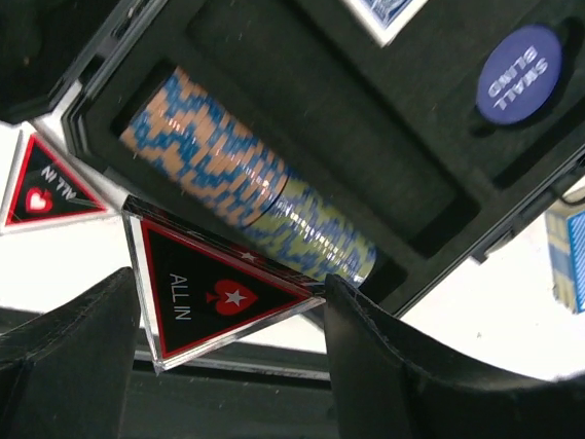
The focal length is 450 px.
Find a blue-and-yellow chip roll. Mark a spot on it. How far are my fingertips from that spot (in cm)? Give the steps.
Where the fingertips would meet: at (231, 281), depth ≈ 14.9 cm
Blue-and-yellow chip roll: at (246, 189), depth ≈ 19.3 cm
Ahead = object depth - fingertip depth = 19.3 - 14.9 = 4.4 cm
Right of the fingertips ≈ 0.5 cm
Down from the fingertips ≈ -3.5 cm
Total distance = √(ahead² + right² + down²) = √(4.4² + 0.5² + (-3.5)²) = 5.6 cm
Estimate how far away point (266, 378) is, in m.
0.341
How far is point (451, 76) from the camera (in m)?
0.201
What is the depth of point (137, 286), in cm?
14.1
